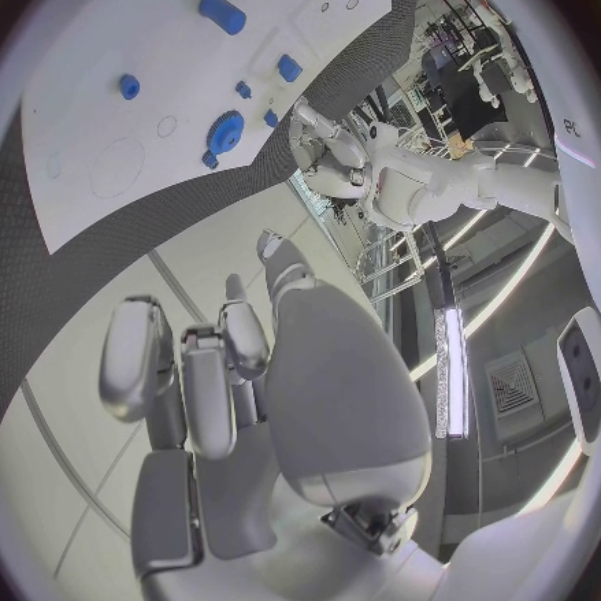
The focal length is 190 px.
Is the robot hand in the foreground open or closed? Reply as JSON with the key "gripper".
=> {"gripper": "open"}
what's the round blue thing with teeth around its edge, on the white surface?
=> It's a blue gear.
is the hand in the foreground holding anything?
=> No, it's empty.
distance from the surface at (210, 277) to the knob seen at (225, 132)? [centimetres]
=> As the crow flies, the surface at (210, 277) to the knob seen at (225, 132) is 90.3 centimeters.
